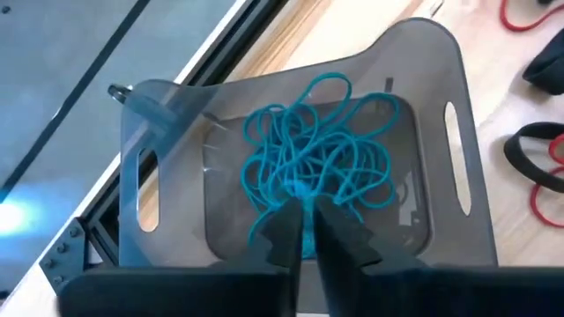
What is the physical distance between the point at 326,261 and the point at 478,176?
0.516 ft

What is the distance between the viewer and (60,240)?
0.258m

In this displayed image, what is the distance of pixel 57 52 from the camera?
165.6cm

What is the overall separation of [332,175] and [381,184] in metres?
0.035

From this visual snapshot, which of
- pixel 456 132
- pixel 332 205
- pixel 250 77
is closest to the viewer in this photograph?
pixel 332 205

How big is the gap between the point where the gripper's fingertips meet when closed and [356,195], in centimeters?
10.3

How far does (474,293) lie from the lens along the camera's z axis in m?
0.036

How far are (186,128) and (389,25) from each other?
18.9 cm

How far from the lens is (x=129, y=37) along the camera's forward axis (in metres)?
1.492

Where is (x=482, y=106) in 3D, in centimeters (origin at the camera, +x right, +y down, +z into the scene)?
(13.5, -3.7, 19.3)

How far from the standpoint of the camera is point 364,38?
0.224m

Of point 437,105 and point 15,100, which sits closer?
point 437,105

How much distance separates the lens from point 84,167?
149.0 cm

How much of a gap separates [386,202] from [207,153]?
5.99 inches

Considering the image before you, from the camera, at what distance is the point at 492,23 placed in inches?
7.76

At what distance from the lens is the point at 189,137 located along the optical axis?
0.849 feet

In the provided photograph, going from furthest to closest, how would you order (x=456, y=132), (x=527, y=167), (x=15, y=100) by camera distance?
1. (x=15, y=100)
2. (x=456, y=132)
3. (x=527, y=167)

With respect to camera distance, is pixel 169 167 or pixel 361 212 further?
pixel 169 167

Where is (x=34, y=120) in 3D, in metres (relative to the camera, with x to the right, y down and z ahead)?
(-1.457, -0.238, 1.651)

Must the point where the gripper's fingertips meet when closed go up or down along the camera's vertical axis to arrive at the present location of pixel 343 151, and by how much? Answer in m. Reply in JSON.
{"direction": "up", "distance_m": 0.026}

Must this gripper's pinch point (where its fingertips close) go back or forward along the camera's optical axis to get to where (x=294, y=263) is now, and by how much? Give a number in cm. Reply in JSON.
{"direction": "back", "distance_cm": 4.8}

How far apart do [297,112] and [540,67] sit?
0.160 m

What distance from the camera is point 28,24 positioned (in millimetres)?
1765

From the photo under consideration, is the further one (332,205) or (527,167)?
(527,167)

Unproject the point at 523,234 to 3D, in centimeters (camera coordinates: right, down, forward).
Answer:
(15.0, 4.6, 17.7)

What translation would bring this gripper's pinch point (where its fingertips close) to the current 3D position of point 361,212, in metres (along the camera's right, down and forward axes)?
(0.046, 0.018, 0.096)

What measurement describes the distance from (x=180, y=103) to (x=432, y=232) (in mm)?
218
